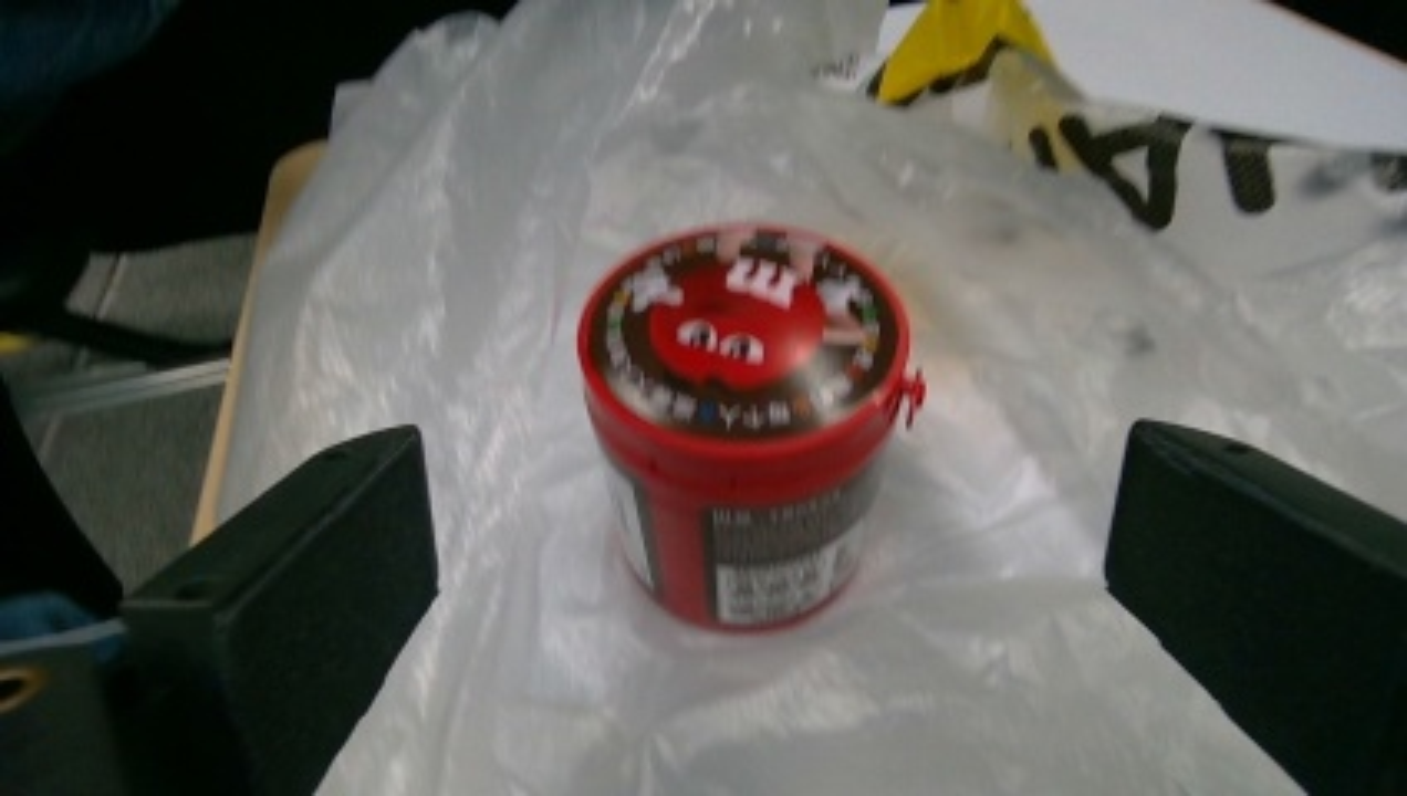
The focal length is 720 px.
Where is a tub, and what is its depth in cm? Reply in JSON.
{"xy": [748, 419], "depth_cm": 12.5}
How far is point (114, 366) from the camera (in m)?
1.17
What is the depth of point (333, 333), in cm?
25.3
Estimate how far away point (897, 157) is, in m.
0.29
